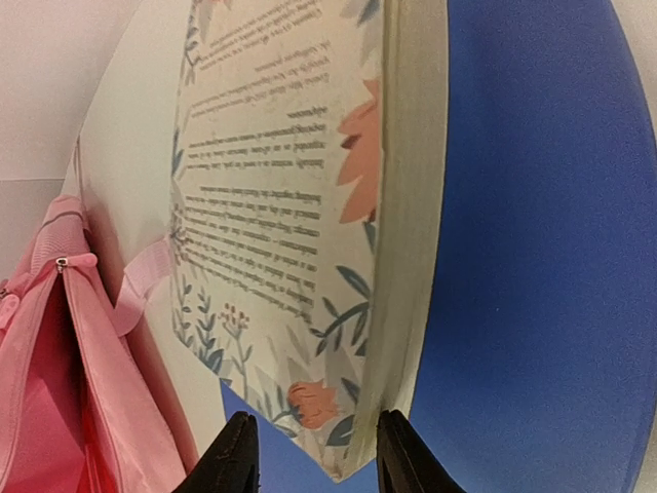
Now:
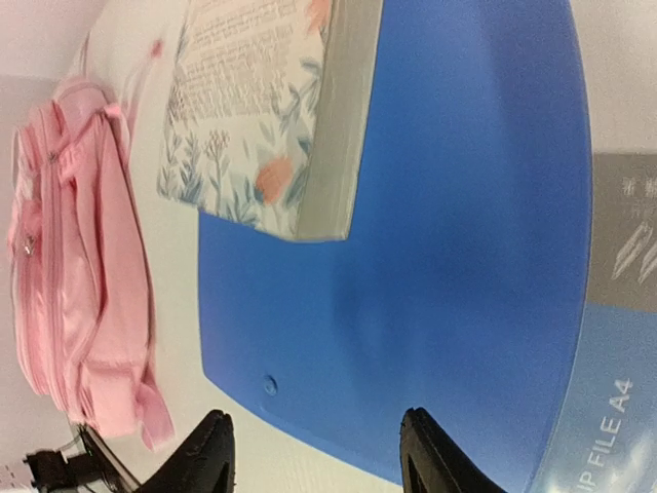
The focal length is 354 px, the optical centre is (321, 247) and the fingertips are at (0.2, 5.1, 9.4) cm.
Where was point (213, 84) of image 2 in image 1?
[220, 237]
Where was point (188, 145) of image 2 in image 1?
[199, 297]
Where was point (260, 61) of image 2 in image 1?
[275, 239]
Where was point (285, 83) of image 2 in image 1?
[317, 288]
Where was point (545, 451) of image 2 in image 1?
out of view
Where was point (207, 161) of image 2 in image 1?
[225, 332]
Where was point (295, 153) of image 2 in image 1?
[337, 389]
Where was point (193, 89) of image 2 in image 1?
[196, 228]
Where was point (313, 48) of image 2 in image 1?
[357, 252]
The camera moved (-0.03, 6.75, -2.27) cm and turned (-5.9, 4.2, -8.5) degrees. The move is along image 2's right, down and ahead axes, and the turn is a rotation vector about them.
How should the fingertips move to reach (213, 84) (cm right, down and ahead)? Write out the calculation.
Same point in image 1: (220, 237)
Lens distortion: too large to triangulate
Estimated depth ≈ 16.0 cm
Right of the camera ≈ -5.4 cm
Down from the camera ≈ -8.2 cm
Offset = (right, down, depth) - fingertips = (-5.4, -8.2, 16.0) - (0.2, 5.1, 9.4) = (-5.6, -13.3, 6.6) cm
If I closed now, would that point be between the fingertips? no
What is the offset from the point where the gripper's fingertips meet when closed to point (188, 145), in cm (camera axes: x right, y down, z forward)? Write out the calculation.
Same point in image 1: (199, 297)
Lens distortion: too large to triangulate
Estimated depth ≈ 17.6 cm
Right of the camera ≈ -7.1 cm
Down from the camera ≈ -5.5 cm
Offset = (right, down, depth) - fingertips = (-7.1, -5.5, 17.6) - (0.2, 5.1, 9.4) = (-7.3, -10.6, 8.2) cm
If I closed now, would that point be between the fingertips? no
